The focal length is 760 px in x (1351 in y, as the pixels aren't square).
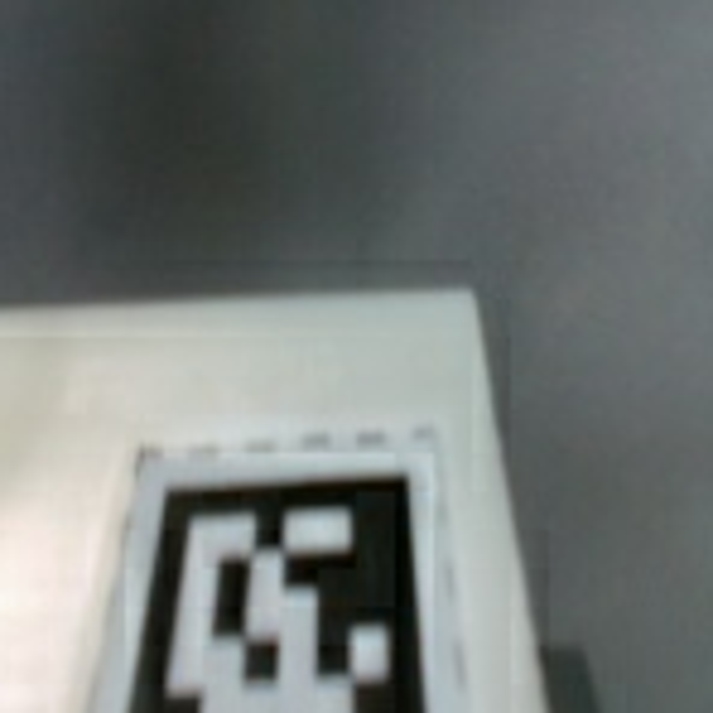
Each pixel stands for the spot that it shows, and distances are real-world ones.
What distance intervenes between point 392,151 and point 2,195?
6.8cm

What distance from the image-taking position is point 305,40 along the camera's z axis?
5.03 inches

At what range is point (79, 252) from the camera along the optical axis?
0.14 metres

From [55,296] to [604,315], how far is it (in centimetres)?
10.3

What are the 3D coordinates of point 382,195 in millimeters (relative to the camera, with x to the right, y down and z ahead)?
(5, -16, 137)

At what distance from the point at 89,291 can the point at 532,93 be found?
0.08 meters

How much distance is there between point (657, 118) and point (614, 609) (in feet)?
0.21

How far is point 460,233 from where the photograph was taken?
0.458ft

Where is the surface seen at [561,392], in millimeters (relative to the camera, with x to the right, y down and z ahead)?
(41, 4, 151)

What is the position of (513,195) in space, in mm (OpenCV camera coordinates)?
(29, -17, 138)

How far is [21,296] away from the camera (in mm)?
139

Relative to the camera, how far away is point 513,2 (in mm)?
127

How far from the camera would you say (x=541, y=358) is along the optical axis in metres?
0.15

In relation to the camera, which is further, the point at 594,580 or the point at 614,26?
the point at 594,580

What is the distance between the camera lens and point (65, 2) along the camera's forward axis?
12.4 centimetres

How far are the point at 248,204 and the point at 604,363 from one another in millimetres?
71

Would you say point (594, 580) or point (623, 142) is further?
point (594, 580)

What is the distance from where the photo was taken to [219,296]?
141mm

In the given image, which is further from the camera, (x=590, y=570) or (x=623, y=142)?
(x=590, y=570)

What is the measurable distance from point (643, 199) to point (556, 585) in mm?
52

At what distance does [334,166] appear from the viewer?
0.442ft
